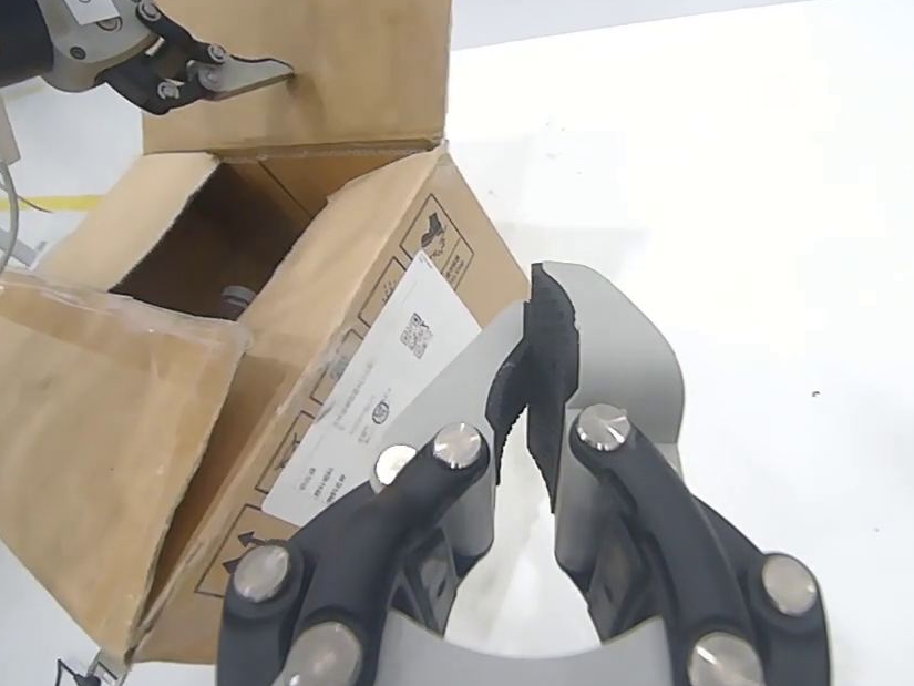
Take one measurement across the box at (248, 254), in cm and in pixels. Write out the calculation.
True size ≈ 31.1 cm
Opposite edges: (4, 540), (448, 21)
Size in the image = √((448 - 4)² + (540 - 21)²) = 683 px
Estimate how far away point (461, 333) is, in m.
0.316
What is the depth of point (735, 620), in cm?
6.1
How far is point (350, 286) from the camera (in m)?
0.243
